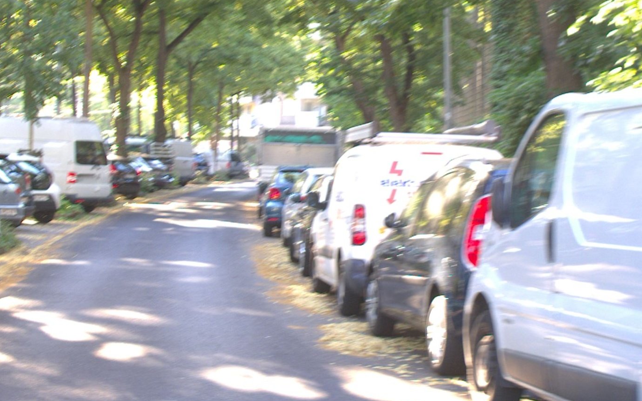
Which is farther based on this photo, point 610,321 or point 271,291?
point 271,291

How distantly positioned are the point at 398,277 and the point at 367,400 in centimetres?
310

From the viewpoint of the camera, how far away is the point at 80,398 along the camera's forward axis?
10.8 m

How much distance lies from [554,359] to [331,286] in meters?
10.4

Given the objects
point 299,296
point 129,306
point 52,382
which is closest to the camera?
point 52,382

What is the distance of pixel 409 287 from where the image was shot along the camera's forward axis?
1326cm

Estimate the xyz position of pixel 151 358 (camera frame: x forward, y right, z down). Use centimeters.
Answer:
(1306, -139, 128)

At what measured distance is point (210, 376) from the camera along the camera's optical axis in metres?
12.0

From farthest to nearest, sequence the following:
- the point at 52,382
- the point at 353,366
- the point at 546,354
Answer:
the point at 353,366 → the point at 52,382 → the point at 546,354

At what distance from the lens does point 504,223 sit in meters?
9.31

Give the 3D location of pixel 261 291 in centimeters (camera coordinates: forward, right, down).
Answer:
(1997, -75, 113)

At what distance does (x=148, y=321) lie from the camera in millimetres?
16214

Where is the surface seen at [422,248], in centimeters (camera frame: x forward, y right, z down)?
(1303, 82, 39)

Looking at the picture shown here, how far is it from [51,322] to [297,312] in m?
2.79

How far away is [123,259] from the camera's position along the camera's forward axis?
26.3m

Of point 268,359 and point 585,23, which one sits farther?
point 585,23

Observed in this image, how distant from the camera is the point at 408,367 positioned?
42.0 ft

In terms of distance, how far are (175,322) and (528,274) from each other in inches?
296

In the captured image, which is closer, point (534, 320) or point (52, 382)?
point (534, 320)

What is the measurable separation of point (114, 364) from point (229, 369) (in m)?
0.96

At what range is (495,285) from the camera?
9.79 meters

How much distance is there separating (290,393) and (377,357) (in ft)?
7.82

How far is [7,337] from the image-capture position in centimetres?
1471
